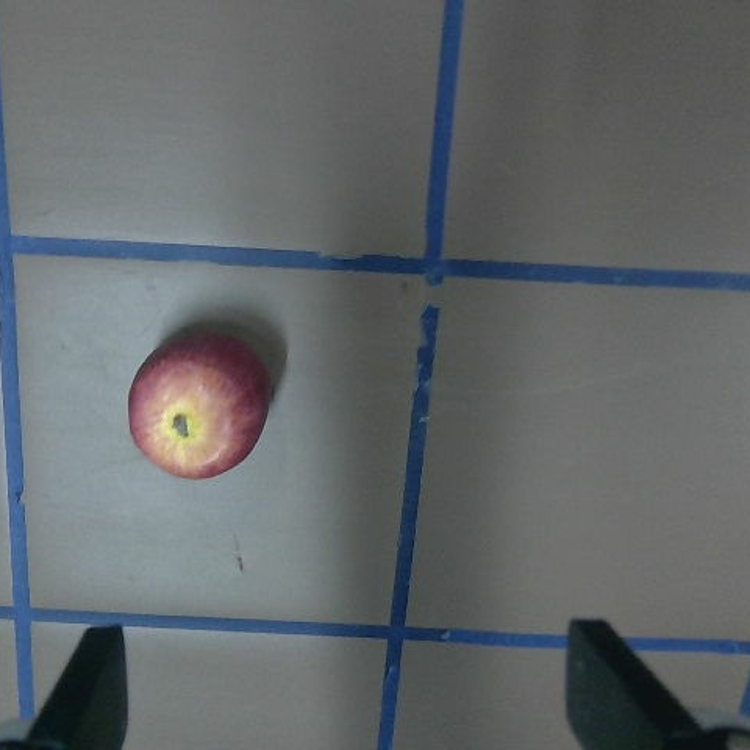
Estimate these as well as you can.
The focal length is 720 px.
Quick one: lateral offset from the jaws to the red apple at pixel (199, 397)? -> 5.7 centimeters to the left
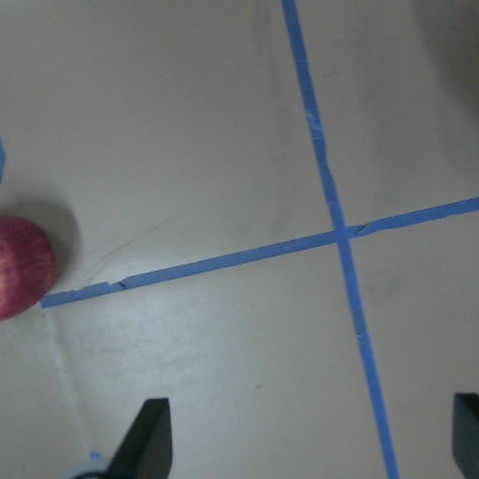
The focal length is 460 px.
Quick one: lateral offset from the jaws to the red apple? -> 19.5 centimeters to the left
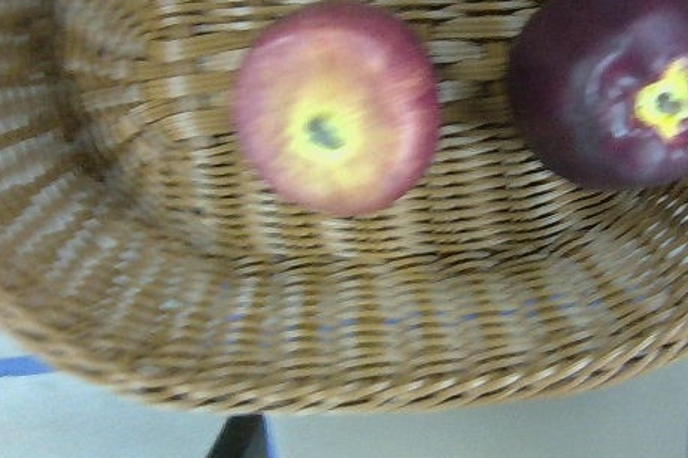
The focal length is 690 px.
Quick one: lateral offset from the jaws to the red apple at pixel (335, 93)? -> 4.0 centimeters to the left
